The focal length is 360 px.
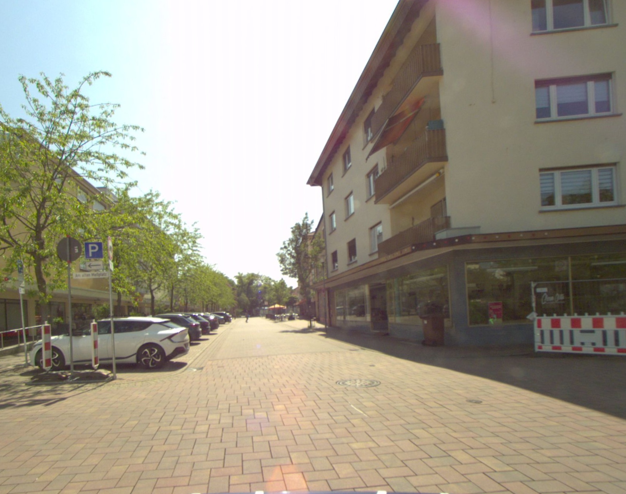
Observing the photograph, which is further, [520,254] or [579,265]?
[579,265]

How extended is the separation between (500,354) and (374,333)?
28.0 feet

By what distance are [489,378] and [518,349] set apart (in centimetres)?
483

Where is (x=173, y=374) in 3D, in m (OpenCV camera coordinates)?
(-3.93, 3.54, 9.28)

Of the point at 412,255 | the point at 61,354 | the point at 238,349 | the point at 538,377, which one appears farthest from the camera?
the point at 238,349

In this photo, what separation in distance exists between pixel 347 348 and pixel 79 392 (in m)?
10.00

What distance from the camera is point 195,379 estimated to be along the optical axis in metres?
8.66

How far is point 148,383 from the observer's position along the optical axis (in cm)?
803

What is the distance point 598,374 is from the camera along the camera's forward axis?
26.4ft

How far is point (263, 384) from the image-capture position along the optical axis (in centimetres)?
761

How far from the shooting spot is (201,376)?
9.10 metres

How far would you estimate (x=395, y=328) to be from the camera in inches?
659

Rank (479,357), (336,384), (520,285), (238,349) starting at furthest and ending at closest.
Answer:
(520,285)
(238,349)
(479,357)
(336,384)

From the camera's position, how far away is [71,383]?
7.33 metres

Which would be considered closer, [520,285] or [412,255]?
[412,255]

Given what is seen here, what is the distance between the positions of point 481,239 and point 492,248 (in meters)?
1.37

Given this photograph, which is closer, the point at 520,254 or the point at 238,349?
the point at 520,254

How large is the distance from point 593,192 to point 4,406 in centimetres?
1723

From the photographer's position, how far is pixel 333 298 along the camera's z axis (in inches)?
1076

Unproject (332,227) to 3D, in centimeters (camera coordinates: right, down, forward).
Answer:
(117, -130, 2820)

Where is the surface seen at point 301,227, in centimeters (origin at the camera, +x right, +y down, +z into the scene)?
(-120, -146, 2979)

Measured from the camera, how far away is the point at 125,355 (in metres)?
9.34

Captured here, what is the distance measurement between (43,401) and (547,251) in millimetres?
14546
